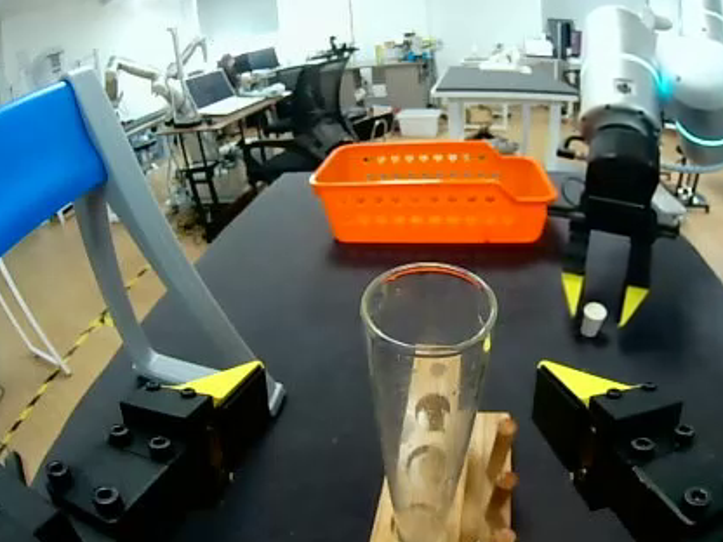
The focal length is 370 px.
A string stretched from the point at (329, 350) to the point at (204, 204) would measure 237 centimetres.
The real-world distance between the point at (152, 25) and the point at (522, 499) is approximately 642 centimetres.
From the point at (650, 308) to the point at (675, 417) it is 32 centimetres.
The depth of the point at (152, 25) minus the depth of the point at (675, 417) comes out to 400 centimetres.
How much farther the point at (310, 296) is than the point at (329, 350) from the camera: 6 centimetres.
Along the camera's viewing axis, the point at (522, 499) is 19 centimetres out.
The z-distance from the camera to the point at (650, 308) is 29 centimetres.
